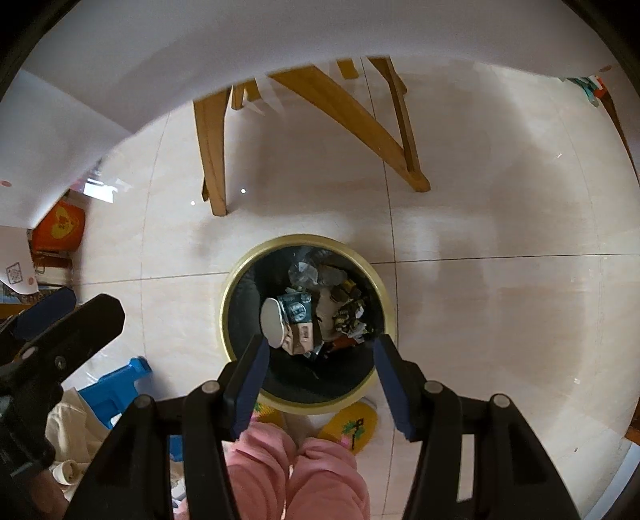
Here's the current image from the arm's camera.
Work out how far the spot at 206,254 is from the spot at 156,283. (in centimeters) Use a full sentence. The real-world distance between the spot at 206,254 and the spot at 156,283 is approximately 22.7 cm.
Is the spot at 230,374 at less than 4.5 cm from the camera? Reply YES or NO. NO
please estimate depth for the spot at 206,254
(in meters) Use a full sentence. Seen from the camera, the spot at 206,254 lies at a depth of 0.606 m.
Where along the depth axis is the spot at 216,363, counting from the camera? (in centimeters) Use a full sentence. The spot at 216,363 lies at roughly 58.9 cm from the camera.
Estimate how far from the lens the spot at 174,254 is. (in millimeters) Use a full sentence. Looking through the camera, the spot at 174,254 is about 630 mm away.
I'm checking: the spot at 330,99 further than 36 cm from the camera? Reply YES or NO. NO
